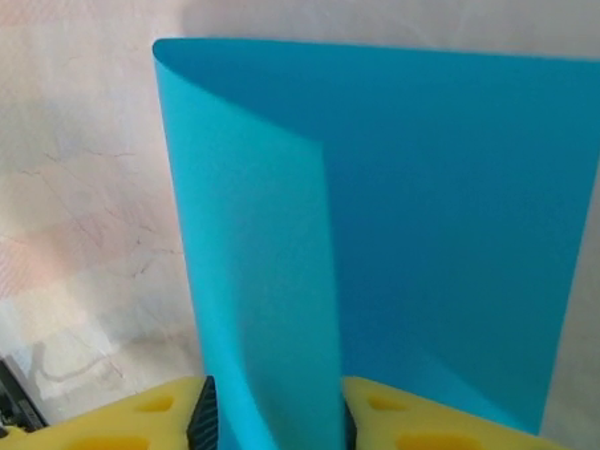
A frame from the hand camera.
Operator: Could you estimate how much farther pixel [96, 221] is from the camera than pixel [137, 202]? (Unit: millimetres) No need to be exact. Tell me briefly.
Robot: With pixel [137, 202] set to zero depth, pixel [96, 221] sits at 31 mm.
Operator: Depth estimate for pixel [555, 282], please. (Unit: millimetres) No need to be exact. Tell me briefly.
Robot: The distance between the lens and pixel [555, 282] is 81 mm.
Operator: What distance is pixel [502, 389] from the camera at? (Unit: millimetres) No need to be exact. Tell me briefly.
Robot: The camera sees pixel [502, 389] at a depth of 93 mm.
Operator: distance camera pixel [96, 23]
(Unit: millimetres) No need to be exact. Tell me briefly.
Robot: The range from the camera to pixel [96, 23] is 159 mm.
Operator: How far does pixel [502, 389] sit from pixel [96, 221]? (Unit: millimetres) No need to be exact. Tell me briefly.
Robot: distance from pixel [96, 221] to pixel [502, 389] is roughly 166 mm
